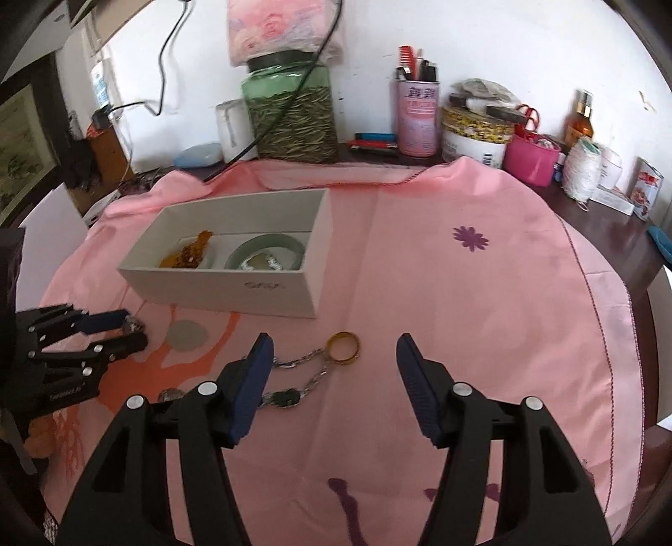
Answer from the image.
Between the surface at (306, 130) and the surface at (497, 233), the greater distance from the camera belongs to the surface at (306, 130).
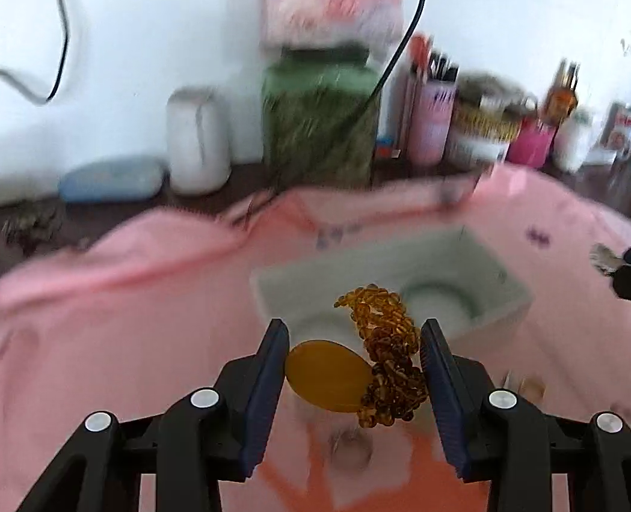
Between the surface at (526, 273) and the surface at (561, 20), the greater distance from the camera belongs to the surface at (561, 20).
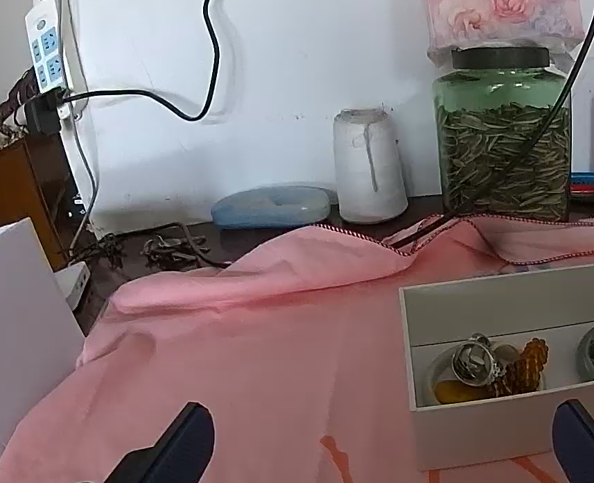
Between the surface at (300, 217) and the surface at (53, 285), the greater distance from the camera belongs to the surface at (300, 217).
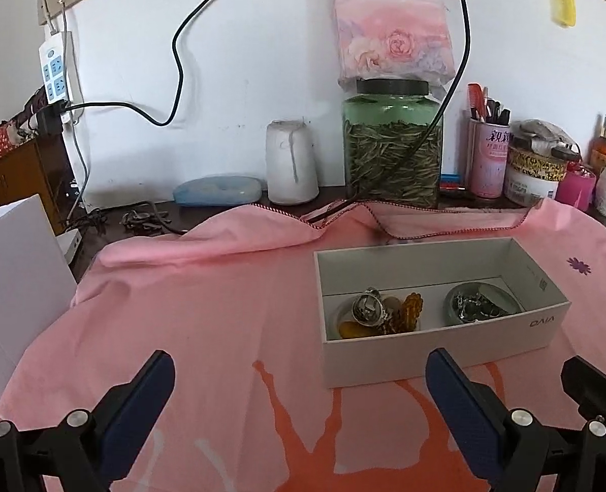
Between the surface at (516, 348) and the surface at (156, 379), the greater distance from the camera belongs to the surface at (516, 348).
